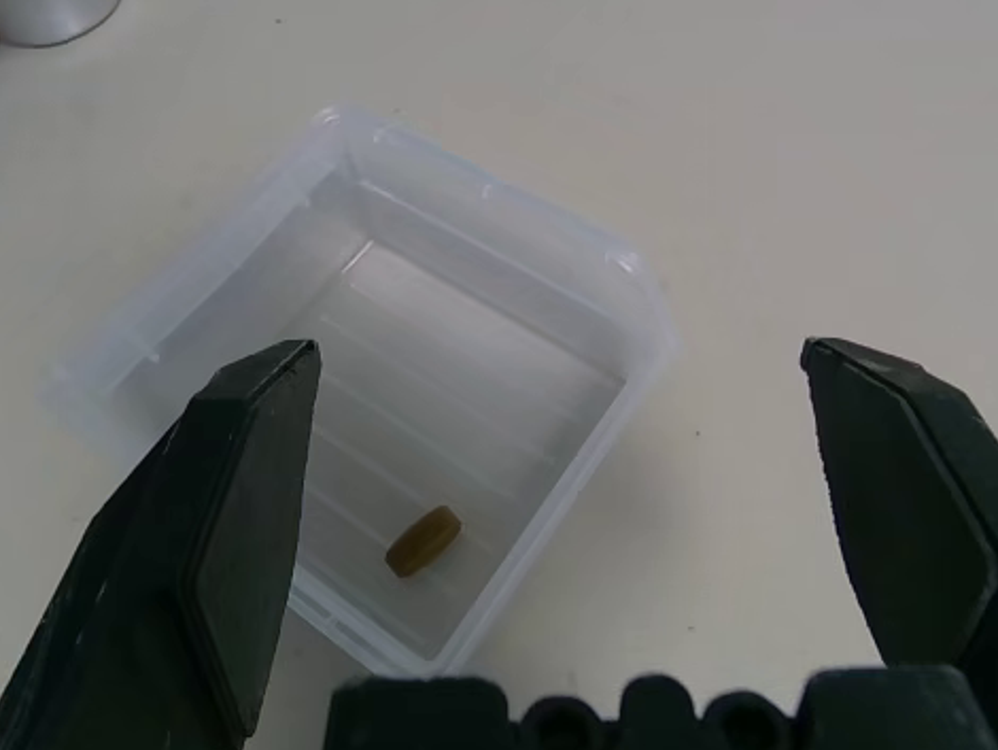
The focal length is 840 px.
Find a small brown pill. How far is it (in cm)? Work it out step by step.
Pixel: (421, 540)
Opposite edges: (394, 573), (454, 513)
Apparent size = √((454 − 394)² + (573 − 513)²) = 85 px
Actual size ≈ 2.0 cm
Distance = focal length × actual size / apparent size = 840 × 2.0 / 85 = 19.8 cm
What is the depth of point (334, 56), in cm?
31.9
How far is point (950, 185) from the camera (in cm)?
25.7
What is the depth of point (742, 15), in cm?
30.7
